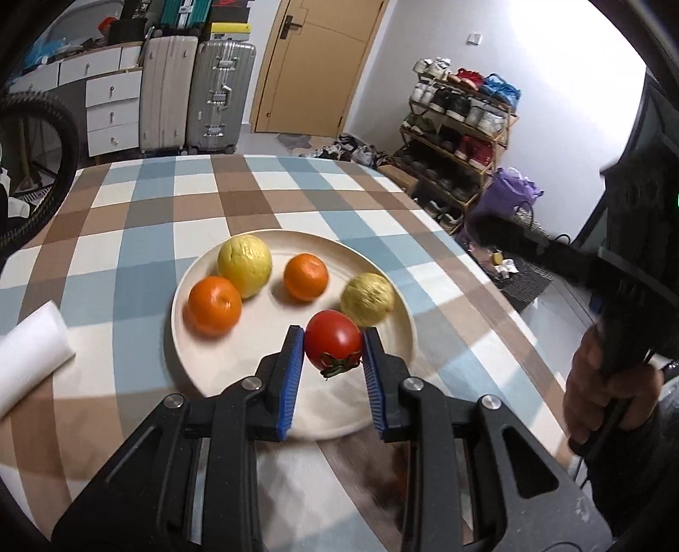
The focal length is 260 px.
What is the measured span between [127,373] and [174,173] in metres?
0.387

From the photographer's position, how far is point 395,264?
1.299 feet

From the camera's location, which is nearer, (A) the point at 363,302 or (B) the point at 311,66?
(A) the point at 363,302

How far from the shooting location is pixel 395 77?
6.983 feet

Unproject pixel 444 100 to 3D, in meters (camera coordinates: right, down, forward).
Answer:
(0.809, -1.197, 1.474)

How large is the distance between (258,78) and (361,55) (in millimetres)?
1125

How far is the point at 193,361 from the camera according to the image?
0.597 ft

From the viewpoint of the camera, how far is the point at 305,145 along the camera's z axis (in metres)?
2.335

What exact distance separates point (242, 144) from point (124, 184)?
6.371 feet

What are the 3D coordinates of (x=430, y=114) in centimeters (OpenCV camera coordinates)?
(80.5, -126.3, 178.0)

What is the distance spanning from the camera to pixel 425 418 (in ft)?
0.200

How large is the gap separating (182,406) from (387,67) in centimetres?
308.4

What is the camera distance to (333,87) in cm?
228.4

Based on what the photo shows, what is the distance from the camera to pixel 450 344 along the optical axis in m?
0.306

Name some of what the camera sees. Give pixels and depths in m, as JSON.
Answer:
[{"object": "round cream plate", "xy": [395, 323], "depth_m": 0.280}, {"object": "round red tomato", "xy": [333, 344], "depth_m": 0.113}]

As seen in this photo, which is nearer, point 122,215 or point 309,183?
point 122,215

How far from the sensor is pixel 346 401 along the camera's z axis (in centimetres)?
20.0

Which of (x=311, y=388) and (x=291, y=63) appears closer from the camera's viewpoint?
(x=311, y=388)
